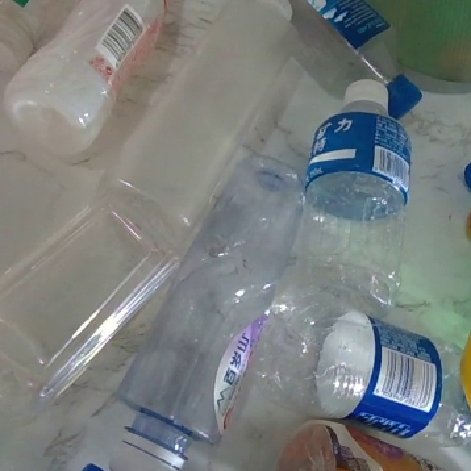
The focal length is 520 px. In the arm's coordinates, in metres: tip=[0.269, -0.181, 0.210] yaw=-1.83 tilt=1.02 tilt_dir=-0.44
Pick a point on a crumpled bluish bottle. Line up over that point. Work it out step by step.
Crumpled bluish bottle: at (216, 292)
Spot straight below the gripper: (98, 409)
Gap right in the image ≈ 0.050 m
Gap up in the image ≈ 0.055 m
Image right, in the arm's axes = (cos(yaw), sin(yaw)) = (cos(-1.83), sin(-1.83)) = (-0.256, -0.967)
Image up, in the arm's axes = (-sin(yaw), cos(yaw)) = (0.967, -0.256)
Move = gap right × image right + gap up × image up = 0.050 × (-0.256, -0.967) + 0.055 × (0.967, -0.256) = (0.040, -0.062) m
Goal = tip + move = (0.269, -0.181) + (0.040, -0.062) = (0.309, -0.243) m
Distance to move = √(0.040² + (-0.062)²) = 0.074 m
Lined up to begin with (within 0.02 m)? 0.074 ≥ 0.02, so no
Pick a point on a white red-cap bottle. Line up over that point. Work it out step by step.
White red-cap bottle: at (86, 69)
Spot straight below the gripper: (98, 409)
Gap right in the image ≈ -0.031 m
Gap up in the image ≈ 0.168 m
Image right, in the arm's axes = (cos(yaw), sin(yaw)) = (cos(-1.83), sin(-1.83)) = (-0.256, -0.967)
Image up, in the arm's axes = (-sin(yaw), cos(yaw)) = (0.967, -0.256)
Move = gap right × image right + gap up × image up = -0.031 × (-0.256, -0.967) + 0.168 × (0.967, -0.256) = (0.170, -0.013) m
Goal = tip + move = (0.269, -0.181) + (0.170, -0.013) = (0.439, -0.194) m
Distance to move = √(0.170² + (-0.013)²) = 0.170 m
Lined up to begin with (within 0.02 m)? 0.170 ≥ 0.02, so no
